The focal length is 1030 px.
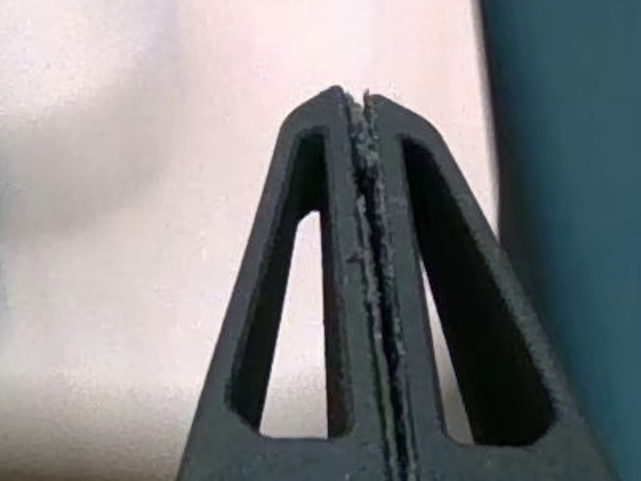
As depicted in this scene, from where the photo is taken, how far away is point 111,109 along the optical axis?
1.599 feet

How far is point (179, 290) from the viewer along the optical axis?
48.0cm

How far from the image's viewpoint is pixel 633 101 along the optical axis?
1.12 metres

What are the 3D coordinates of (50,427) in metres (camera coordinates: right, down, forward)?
(-0.111, 0.076, 0.420)

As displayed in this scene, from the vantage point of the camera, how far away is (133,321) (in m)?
0.46

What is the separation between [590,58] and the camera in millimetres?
1191

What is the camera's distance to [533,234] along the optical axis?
0.95 m

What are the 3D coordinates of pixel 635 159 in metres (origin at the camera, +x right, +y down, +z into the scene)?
(0.311, -0.082, 1.040)

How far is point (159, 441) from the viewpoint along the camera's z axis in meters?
0.41

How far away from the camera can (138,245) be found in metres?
0.51

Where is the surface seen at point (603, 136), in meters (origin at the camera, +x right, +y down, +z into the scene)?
(0.288, -0.108, 1.070)

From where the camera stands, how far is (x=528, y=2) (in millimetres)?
1295
